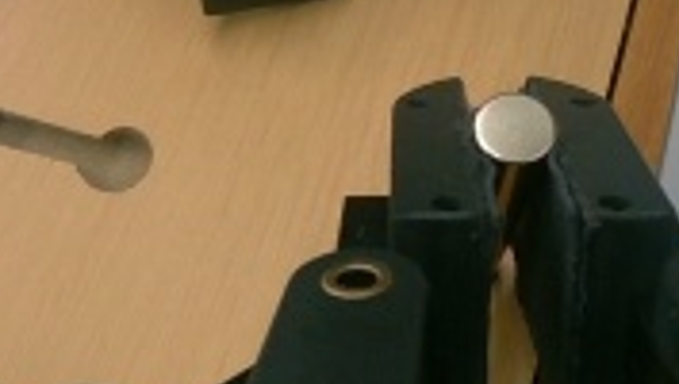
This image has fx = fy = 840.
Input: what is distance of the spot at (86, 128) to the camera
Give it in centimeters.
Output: roughly 13.1 cm
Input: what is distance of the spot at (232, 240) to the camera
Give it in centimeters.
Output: roughly 11.8 cm
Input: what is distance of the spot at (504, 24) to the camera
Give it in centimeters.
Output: roughly 13.7 cm
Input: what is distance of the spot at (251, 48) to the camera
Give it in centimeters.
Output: roughly 13.9 cm
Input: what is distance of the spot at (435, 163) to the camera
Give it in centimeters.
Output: roughly 9.1 cm
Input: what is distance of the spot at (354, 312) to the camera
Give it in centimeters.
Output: roughly 7.2 cm
